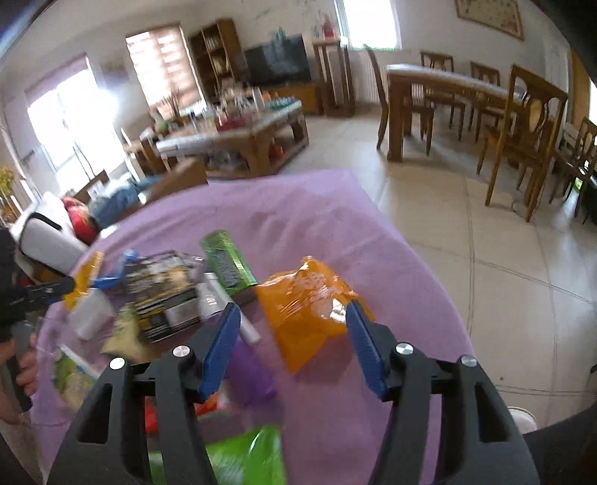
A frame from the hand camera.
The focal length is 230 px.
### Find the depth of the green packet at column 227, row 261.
Looks like 176 mm.

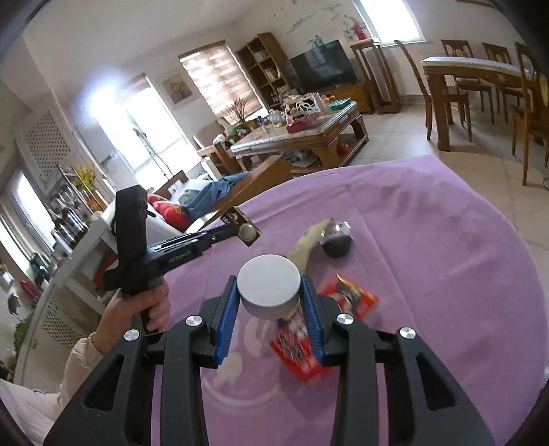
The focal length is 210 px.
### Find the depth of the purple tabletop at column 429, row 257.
Looks like 166 mm.

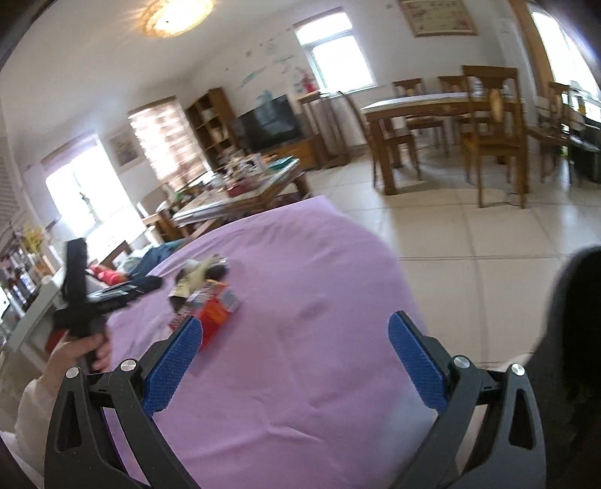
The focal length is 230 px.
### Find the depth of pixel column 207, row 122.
Looks like 3450 mm.

